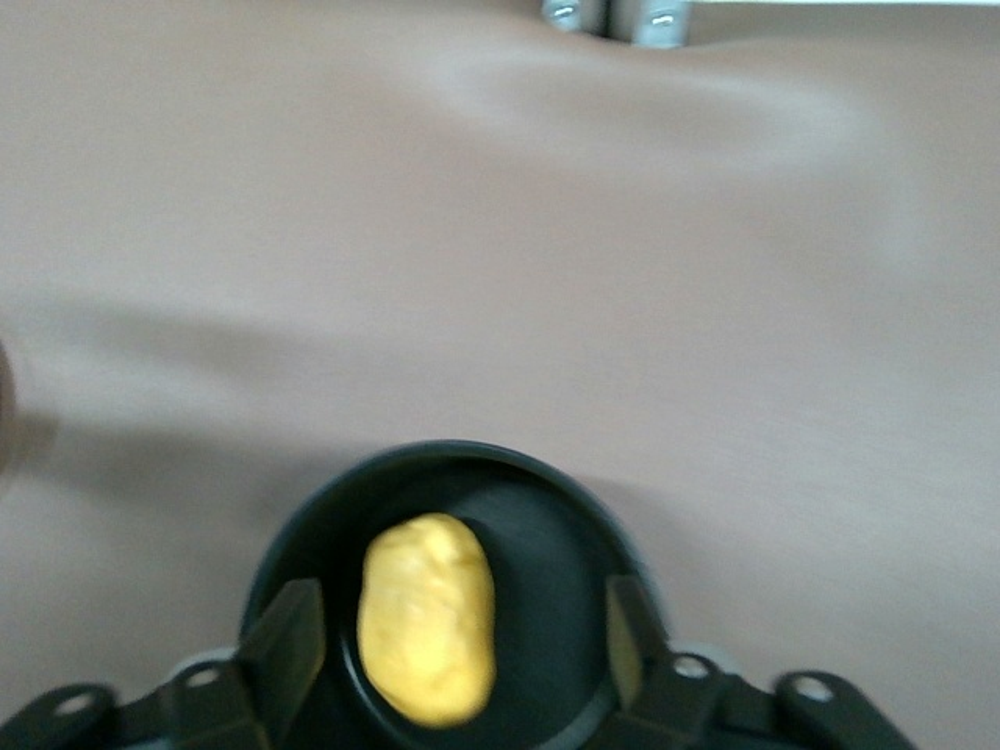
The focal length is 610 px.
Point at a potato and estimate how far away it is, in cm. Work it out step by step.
Position in the image: (425, 608)
Endpoints: (358, 622), (492, 619)
Size in pixels = sqrt((492 - 358)^2 + (622 - 619)^2) = 134 px
Actual size: about 6.0 cm
Depth = focal length * actual size / size in pixels = 610 * 6.0 / 134 = 27.3 cm
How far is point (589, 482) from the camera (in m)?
0.318
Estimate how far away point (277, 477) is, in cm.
34.1
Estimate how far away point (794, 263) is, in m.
0.323
